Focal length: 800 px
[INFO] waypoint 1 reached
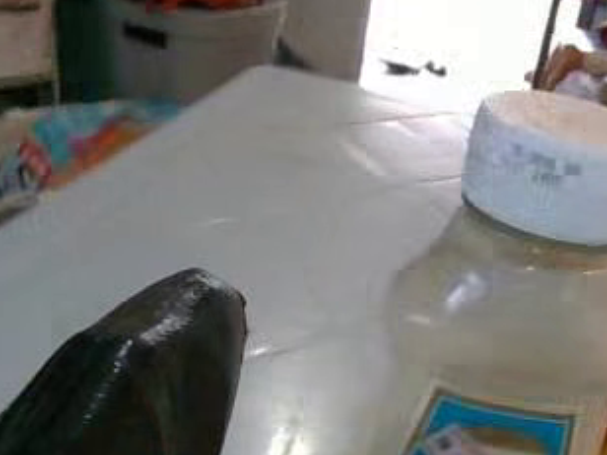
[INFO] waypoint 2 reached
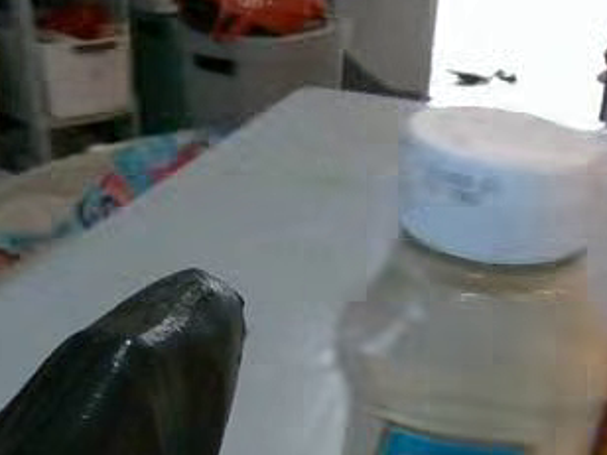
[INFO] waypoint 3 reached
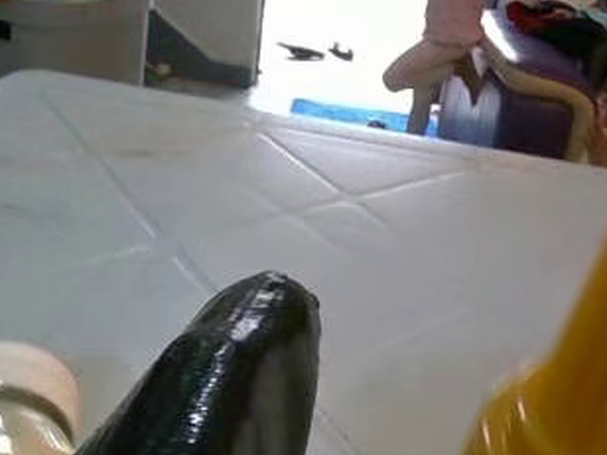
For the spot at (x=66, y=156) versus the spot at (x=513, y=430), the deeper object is the spot at (x=66, y=156).
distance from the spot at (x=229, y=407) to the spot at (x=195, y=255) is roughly 306 millimeters
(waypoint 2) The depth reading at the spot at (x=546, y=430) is 166 millimeters.
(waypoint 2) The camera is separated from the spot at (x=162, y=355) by 79 millimeters.
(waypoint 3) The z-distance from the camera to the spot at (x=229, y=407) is 71 millimeters.
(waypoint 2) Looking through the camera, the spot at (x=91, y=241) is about 438 millimeters away.
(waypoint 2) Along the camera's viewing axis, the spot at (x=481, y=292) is 162 millimeters out.
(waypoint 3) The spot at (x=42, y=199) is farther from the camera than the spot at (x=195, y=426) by 336 millimeters.
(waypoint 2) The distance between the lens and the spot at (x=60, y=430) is 68 millimeters.
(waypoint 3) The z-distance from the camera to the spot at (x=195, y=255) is 374 millimeters.
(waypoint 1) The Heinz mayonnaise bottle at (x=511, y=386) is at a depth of 173 millimeters.
